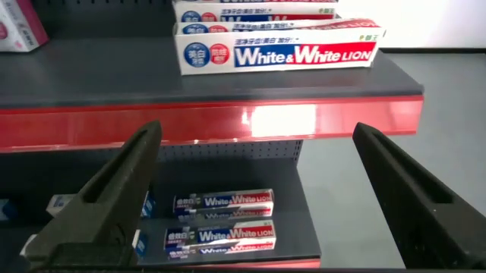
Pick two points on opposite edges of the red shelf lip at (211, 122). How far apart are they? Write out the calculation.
Actual size ≈ 4.0 cm
Endpoints: (210, 102), (212, 142)
Apparent size = √((212 − 210)² + (142 − 102)²) = 40 px
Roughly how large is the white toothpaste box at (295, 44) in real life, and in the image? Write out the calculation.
Actual size ≈ 21.3 cm
Endpoints: (176, 49), (379, 42)
Apparent size = √((379 − 176)² + (49 − 42)²) = 203 px
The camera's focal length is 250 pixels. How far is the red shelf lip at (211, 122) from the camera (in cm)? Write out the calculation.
Depth = focal length × actual size / apparent size = 250 × 4.0 / 40 = 25.0 cm
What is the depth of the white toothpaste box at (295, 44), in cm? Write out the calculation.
Depth = focal length × actual size / apparent size = 250 × 21.3 / 203 = 26.2 cm
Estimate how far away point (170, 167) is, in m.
0.69
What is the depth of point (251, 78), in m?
0.26
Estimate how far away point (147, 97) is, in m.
0.24
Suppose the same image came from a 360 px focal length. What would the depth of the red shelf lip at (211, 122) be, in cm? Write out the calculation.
Depth = focal length × actual size / apparent size = 360 × 4.0 / 40 = 36.0 cm
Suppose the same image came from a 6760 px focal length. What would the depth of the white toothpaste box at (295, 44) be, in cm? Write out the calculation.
Depth = focal length × actual size / apparent size = 6760 × 21.3 / 203 = 709.3 cm
